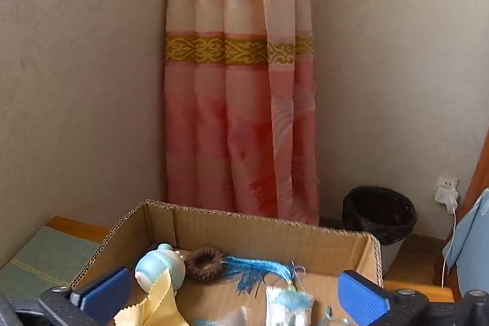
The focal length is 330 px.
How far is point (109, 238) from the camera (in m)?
0.292
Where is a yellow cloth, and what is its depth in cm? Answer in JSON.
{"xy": [155, 322], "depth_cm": 26.0}
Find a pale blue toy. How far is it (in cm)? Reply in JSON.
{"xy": [159, 269], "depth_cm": 28.4}
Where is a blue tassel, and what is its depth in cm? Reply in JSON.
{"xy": [259, 271], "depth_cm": 34.0}
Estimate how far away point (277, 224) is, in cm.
32.1
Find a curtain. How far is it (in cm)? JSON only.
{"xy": [238, 93], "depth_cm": 65.4}
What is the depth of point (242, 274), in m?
0.337
